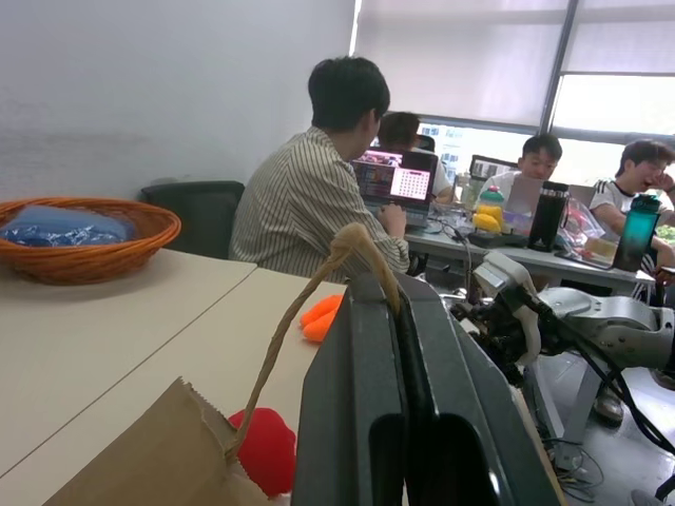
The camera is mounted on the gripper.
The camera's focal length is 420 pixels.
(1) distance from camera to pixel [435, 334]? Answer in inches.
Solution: 2.7 in
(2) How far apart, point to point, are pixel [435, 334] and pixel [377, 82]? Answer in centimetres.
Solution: 100.8 cm
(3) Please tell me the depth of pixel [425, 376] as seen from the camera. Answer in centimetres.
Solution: 6.2 cm
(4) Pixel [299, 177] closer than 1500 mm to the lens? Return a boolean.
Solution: true
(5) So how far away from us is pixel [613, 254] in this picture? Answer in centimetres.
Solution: 117.8 cm
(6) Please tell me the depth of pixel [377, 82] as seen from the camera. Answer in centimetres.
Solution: 98.0 cm
